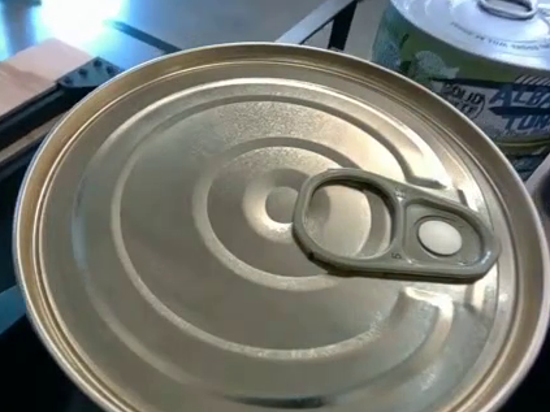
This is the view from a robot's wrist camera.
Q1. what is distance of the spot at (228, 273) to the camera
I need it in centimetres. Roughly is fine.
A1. 7 cm.

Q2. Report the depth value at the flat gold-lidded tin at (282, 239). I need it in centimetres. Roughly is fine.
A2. 8 cm.

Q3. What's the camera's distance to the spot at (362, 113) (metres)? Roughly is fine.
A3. 0.10 m.

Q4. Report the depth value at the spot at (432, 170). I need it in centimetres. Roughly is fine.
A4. 9 cm.

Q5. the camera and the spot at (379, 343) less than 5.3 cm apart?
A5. No.

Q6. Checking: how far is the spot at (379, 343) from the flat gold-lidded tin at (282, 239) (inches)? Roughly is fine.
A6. 1 in.

